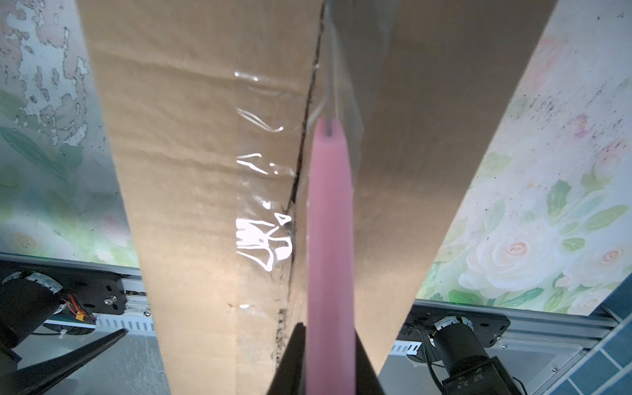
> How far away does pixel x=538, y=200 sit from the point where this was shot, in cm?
28.3 centimetres.
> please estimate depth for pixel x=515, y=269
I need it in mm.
333 millimetres.
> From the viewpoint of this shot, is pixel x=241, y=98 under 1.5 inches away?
No.
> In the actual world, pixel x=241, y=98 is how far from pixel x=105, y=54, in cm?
3.6 centimetres.
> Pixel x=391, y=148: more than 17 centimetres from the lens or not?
No.
